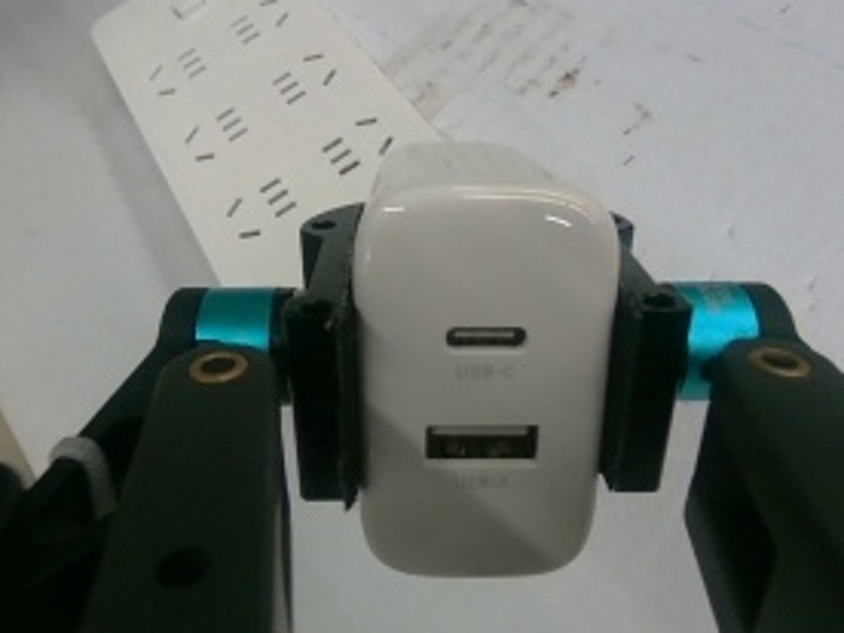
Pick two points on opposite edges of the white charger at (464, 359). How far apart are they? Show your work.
Actual span: about 3.2 cm
Opposite edges: (362, 359), (607, 359)
Apparent span = 607 - 362 = 245 px
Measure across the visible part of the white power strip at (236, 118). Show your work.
Actual span: about 8.5 cm
Opposite edges: (169, 178), (338, 28)
Apparent span = sqrt((338 - 169)^2 + (178 - 28)^2) = 226 px
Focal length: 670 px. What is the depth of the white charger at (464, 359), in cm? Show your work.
Distance from the camera = focal length * actual span / apparent span = 670 * 3.2 / 245 = 8.8 cm
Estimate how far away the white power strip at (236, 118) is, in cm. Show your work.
Distance from the camera = focal length * actual span / apparent span = 670 * 8.5 / 226 = 25.2 cm
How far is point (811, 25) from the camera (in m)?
0.24
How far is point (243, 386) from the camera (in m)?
0.07
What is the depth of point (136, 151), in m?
0.29
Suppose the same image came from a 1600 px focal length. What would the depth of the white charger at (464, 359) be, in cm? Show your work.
Distance from the camera = focal length * actual span / apparent span = 1600 * 3.2 / 245 = 20.9 cm
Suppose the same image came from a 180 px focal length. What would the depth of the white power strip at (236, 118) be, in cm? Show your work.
Distance from the camera = focal length * actual span / apparent span = 180 * 8.5 / 226 = 6.8 cm
